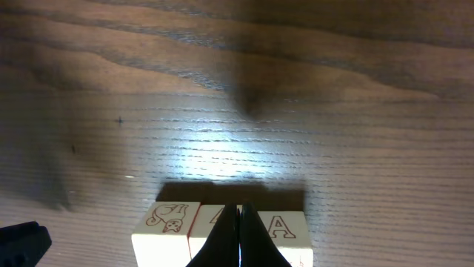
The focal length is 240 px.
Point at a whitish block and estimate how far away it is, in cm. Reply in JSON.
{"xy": [164, 227], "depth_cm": 12.4}
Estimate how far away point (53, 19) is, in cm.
12.2
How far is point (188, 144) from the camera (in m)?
0.135
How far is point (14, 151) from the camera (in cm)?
15.0
